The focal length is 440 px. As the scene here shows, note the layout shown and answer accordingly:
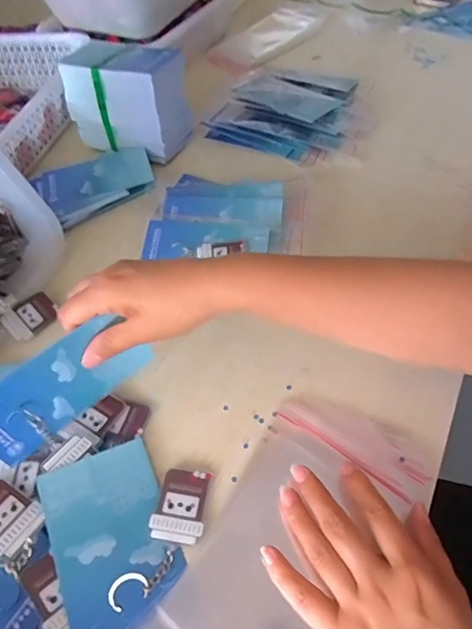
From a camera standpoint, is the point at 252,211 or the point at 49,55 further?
the point at 49,55

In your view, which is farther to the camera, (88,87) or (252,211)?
(88,87)

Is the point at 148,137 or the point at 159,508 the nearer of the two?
the point at 159,508

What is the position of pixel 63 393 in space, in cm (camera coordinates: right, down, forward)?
(-12.9, 5.9, 33.2)

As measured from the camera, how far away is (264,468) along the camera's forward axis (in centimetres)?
33.9

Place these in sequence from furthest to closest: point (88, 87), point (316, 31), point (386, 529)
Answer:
point (316, 31) > point (88, 87) > point (386, 529)

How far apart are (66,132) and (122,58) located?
15.2 cm

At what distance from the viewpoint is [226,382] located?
388 millimetres

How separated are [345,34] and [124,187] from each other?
594 mm

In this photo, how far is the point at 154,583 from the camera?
0.967ft

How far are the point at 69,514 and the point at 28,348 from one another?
0.573ft

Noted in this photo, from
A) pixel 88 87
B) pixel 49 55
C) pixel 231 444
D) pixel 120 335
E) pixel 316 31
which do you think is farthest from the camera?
pixel 316 31

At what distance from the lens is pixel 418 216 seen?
552 millimetres

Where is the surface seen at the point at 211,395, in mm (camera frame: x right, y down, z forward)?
(-21, 70, 383)

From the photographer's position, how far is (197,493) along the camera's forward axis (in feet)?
1.078

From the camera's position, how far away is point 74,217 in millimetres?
512

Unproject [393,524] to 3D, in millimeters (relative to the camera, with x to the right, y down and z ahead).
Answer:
(97, 130, 273)

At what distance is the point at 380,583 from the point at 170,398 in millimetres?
206

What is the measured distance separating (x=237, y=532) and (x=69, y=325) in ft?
0.616

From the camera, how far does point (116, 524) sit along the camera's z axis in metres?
0.315

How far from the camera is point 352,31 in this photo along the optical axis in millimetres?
834

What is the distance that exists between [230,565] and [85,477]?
0.123 meters

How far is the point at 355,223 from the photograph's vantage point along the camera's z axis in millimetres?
584
